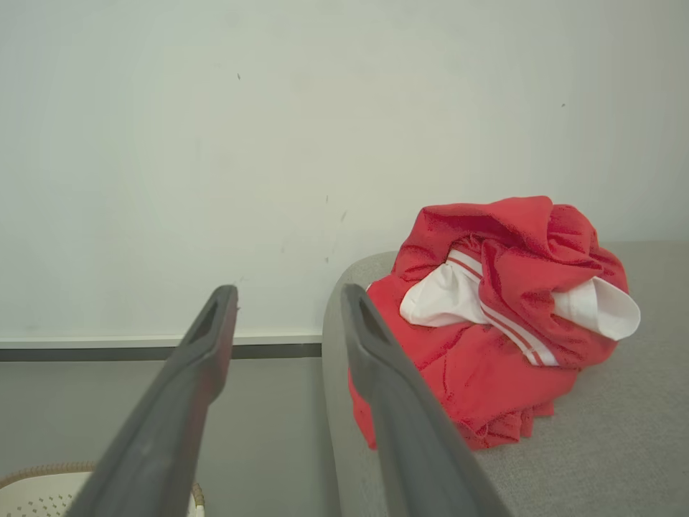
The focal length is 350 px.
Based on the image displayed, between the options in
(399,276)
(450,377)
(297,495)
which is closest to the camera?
(450,377)

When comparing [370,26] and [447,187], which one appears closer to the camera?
[370,26]

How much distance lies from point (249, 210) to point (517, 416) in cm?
55.0

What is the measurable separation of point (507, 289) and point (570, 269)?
44 mm

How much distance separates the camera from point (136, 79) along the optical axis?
0.56 meters

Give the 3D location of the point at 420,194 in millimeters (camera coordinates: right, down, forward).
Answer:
(140, -119, 692)

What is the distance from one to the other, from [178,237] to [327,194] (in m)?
0.30

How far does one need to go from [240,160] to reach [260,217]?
109 millimetres

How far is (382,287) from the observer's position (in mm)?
410

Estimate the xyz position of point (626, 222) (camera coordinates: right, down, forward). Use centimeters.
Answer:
(54.7, -6.7, 74.9)

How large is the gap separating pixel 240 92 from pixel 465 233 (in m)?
0.44

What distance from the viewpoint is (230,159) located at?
630mm

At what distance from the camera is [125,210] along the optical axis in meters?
0.64

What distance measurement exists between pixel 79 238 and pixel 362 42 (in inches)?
24.71

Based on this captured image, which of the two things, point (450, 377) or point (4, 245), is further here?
point (4, 245)

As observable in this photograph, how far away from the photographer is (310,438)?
0.63 m

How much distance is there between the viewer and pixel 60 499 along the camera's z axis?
40.4cm

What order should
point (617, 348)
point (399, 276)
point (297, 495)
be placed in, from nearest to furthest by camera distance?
point (617, 348)
point (399, 276)
point (297, 495)

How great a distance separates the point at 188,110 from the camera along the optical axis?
59.1 centimetres

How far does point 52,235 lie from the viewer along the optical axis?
2.110 feet

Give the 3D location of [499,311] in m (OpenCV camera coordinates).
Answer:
(0.127, 0.044, 0.306)

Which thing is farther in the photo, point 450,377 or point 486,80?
point 486,80

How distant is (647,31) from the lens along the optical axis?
0.61 metres
